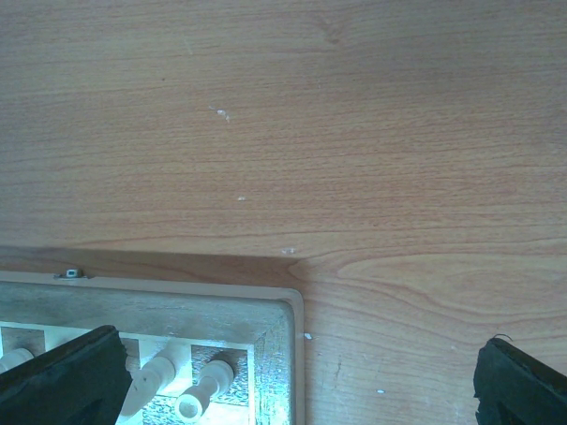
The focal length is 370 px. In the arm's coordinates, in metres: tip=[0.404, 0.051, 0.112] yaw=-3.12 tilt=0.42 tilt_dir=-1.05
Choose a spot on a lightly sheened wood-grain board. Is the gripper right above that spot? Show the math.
Lightly sheened wood-grain board: pixel (397, 170)
Spot straight below the gripper: (343, 273)
Gap right in the picture ≈ 0.026 m
Gap up in the picture ≈ 0.052 m
Picture right, in the arm's axes = (cos(yaw), sin(yaw)) = (cos(-3.12), sin(-3.12)) = (-1.000, -0.022)
Picture up, in the arm's axes = (-sin(yaw), cos(yaw)) = (0.022, -1.000)
Move = gap right × picture right + gap up × picture up = 0.026 × (-1.000, -0.022) + 0.052 × (0.022, -1.000) = (-0.025, -0.053) m
Goal = tip + move = (0.404, 0.051) + (-0.025, -0.053) = (0.379, -0.002) m
Length of the move = √((-0.025)² + (-0.053)²) = 0.059 m
Lined up (within 0.02 m)? 0.059 ≥ 0.02, so no
